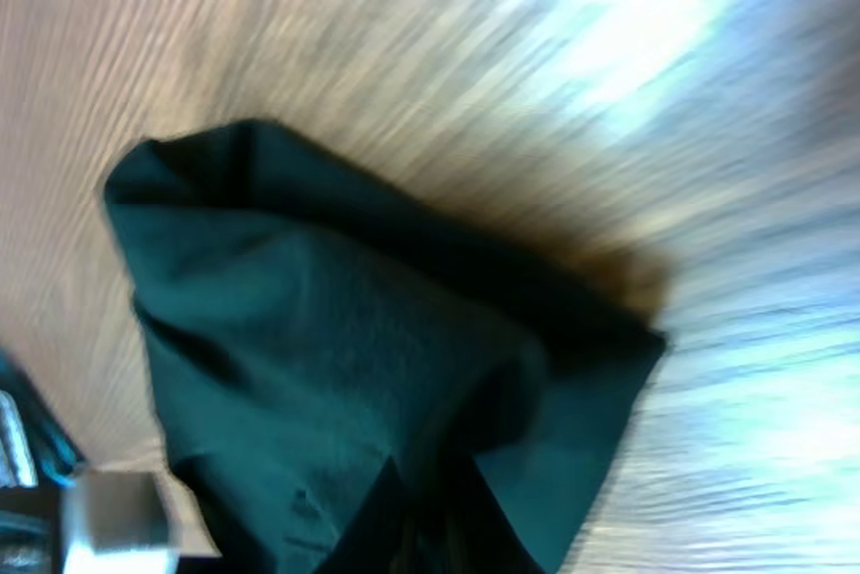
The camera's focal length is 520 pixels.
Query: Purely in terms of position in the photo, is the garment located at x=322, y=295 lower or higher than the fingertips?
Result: Higher
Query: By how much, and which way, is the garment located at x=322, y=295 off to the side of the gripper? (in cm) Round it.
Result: Left by 3 cm
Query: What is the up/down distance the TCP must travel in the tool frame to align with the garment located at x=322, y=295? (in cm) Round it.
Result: Up by 1 cm
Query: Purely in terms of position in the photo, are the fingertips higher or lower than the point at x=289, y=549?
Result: Higher
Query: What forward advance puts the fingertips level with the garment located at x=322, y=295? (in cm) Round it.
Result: 5 cm
